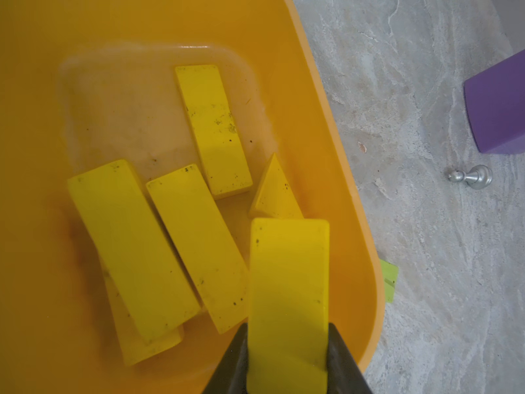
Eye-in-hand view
Sideways move to line up with the orange tub at column 34, row 102, please.

About 14 cm to the left, I think.

Looking down the gripper's axis, how far ahead of the tips is the orange tub at column 34, row 102?

7 cm in the pointing direction.

The orange tub at column 34, row 102 - up or down from the tool axis in the wrist image?

Should be up.

